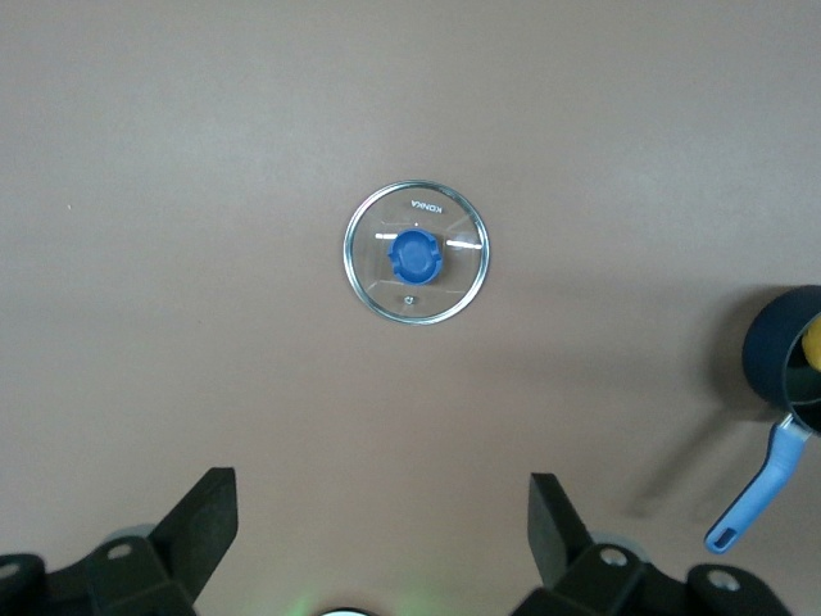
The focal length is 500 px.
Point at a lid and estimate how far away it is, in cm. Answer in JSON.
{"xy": [417, 253], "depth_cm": 54.3}
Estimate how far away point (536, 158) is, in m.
0.57
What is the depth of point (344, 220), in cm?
59.5
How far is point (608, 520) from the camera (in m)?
0.66
